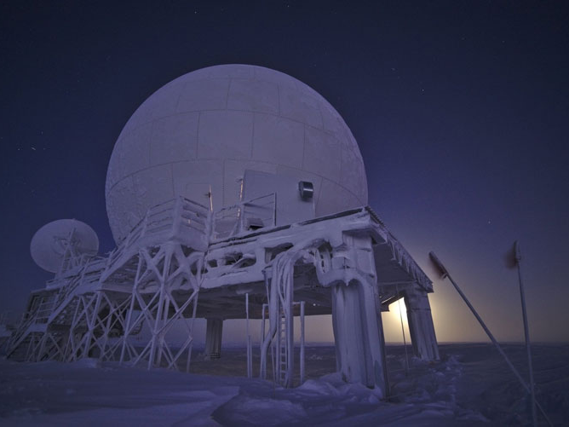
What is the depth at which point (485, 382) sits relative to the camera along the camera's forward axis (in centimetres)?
690

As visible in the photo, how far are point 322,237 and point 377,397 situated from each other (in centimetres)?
379

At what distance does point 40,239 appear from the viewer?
76.8 ft

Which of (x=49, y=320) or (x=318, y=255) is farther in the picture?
(x=49, y=320)

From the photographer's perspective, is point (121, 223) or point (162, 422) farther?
point (121, 223)

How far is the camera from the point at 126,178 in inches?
559

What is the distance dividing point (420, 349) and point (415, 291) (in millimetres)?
2622

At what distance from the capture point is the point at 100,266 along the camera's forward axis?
13477mm

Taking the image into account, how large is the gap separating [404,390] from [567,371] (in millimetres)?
3434

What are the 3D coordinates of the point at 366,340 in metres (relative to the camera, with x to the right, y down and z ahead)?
(1.88, 2.90, 6.94)

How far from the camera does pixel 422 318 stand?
14.6 meters

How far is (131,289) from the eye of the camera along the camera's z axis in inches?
474

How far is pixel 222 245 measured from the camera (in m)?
10.2

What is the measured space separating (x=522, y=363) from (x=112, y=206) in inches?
712

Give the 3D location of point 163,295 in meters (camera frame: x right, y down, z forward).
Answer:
(-3.62, 2.43, 8.95)

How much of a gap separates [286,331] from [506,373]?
5.76 metres

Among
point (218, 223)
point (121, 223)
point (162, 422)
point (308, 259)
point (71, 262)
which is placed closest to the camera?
point (162, 422)

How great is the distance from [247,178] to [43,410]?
932 cm

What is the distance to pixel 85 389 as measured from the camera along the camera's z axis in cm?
343

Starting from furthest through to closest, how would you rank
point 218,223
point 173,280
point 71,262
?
point 71,262 → point 218,223 → point 173,280

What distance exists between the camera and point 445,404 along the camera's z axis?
187 inches

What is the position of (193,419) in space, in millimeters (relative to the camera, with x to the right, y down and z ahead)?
(-802, 1821, 2659)

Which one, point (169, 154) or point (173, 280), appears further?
point (169, 154)
